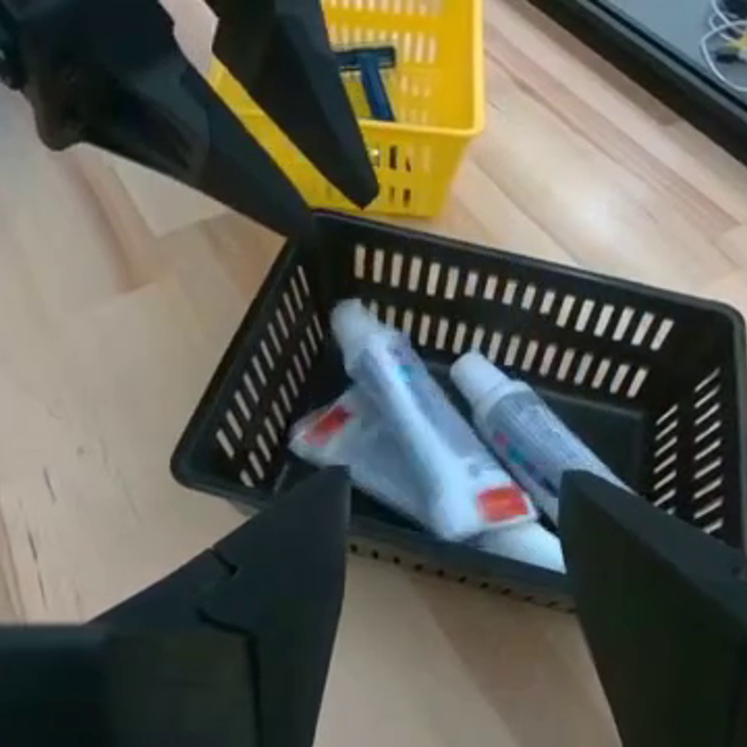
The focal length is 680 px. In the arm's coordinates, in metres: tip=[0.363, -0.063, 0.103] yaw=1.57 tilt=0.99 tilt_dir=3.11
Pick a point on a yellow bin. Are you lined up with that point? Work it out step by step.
Yellow bin: pixel (432, 30)
Where the gripper would land, going straight down: (422, 667)
Error right in the image: about 0.009 m
Error up in the image: about 0.324 m
Image right, in the arm's axes = (cos(yaw), sin(yaw)) = (cos(1.57), sin(1.57)) = (0.001, 1.000)
Image up, in the arm's axes = (-sin(yaw), cos(yaw)) = (-1.000, 0.001)
Move = error right * image right + error up * image up = 0.009 * (0.001, 1.000) + 0.324 * (-1.000, 0.001) = (-0.324, 0.009) m
Target = tip + move = (0.363, -0.063) + (-0.324, 0.009) = (0.039, -0.054) m
Distance to move = sqrt((-0.324)^2 + 0.009^2) = 0.324 m
Lined up (within 0.02 m)? 0.324 >= 0.02, so no
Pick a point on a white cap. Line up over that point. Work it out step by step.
White cap: pixel (478, 380)
Where the gripper would land, going straight down: (422, 667)
Error right in the image: about 0.020 m
Error up in the image: about 0.093 m
Image right, in the arm's axes = (cos(yaw), sin(yaw)) = (cos(1.57), sin(1.57)) = (0.001, 1.000)
Image up, in the arm's axes = (-sin(yaw), cos(yaw)) = (-1.000, 0.001)
Move = error right * image right + error up * image up = 0.020 * (0.001, 1.000) + 0.093 * (-1.000, 0.001) = (-0.093, 0.020) m
Target = tip + move = (0.363, -0.063) + (-0.093, 0.020) = (0.270, -0.043) m
Distance to move = sqrt((-0.093)^2 + 0.020^2) = 0.095 m
Already lined up (within 0.02 m)? 0.095 >= 0.02, so no
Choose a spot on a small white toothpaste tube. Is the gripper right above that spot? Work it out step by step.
Small white toothpaste tube: pixel (542, 453)
Where the gripper would land, going straight down: (422, 667)
Error right in the image: about 0.038 m
Error up in the image: about 0.059 m
Image right, in the arm's axes = (cos(yaw), sin(yaw)) = (cos(1.57), sin(1.57)) = (0.001, 1.000)
Image up, in the arm's axes = (-sin(yaw), cos(yaw)) = (-1.000, 0.001)
Move = error right * image right + error up * image up = 0.038 * (0.001, 1.000) + 0.059 * (-1.000, 0.001) = (-0.059, 0.038) m
Target = tip + move = (0.363, -0.063) + (-0.059, 0.038) = (0.304, -0.025) m
Distance to move = sqrt((-0.059)^2 + 0.038^2) = 0.070 m
Lined up (within 0.02 m)? 0.070 >= 0.02, so no
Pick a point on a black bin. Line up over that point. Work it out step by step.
Black bin: pixel (629, 351)
Where the gripper would land, going straight down: (422, 667)
Error right in the image: about 0.075 m
Error up in the image: about 0.101 m
Image right, in the arm's axes = (cos(yaw), sin(yaw)) = (cos(1.57), sin(1.57)) = (0.001, 1.000)
Image up, in the arm's axes = (-sin(yaw), cos(yaw)) = (-1.000, 0.001)
Move = error right * image right + error up * image up = 0.075 * (0.001, 1.000) + 0.101 * (-1.000, 0.001) = (-0.101, 0.075) m
Target = tip + move = (0.363, -0.063) + (-0.101, 0.075) = (0.262, 0.012) m
Distance to move = sqrt((-0.101)^2 + 0.075^2) = 0.126 m
Already lined up (within 0.02 m)? 0.126 >= 0.02, so no
